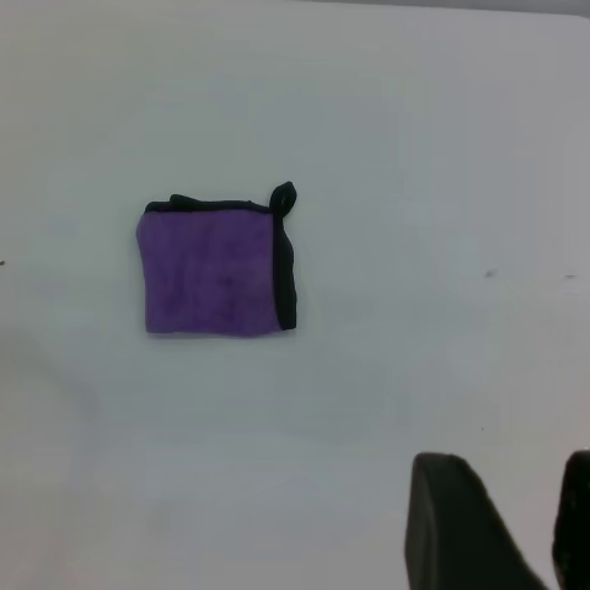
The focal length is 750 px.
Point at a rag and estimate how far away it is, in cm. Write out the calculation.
Position in the image: (214, 269)
Edge pixels: (142, 272), (293, 257)
Size in the image = √((293 − 142)² + (272 − 257)²) = 152 px
Physical size ≈ 11.7 cm
Depth = focal length × physical size ÷ size in the image = 750 × 11.7 ÷ 152 = 57.7 cm
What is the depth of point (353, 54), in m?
0.71
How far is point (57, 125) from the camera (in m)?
0.65
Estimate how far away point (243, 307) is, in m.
0.56
